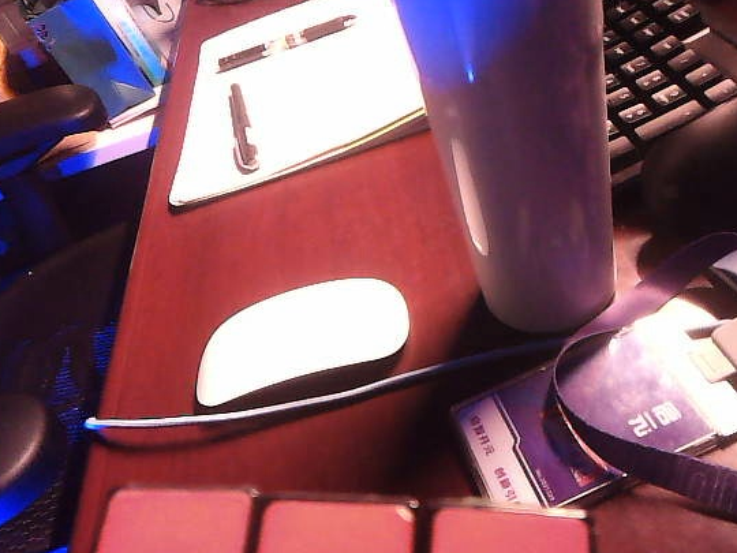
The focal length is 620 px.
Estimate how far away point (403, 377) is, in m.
0.29
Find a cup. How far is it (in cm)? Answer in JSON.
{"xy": [502, 34], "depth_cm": 18.5}
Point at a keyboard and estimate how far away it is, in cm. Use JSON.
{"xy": [676, 64], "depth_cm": 34.4}
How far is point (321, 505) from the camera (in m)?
0.07
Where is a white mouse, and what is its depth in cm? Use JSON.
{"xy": [326, 325], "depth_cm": 31.3}
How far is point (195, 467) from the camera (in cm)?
29.2
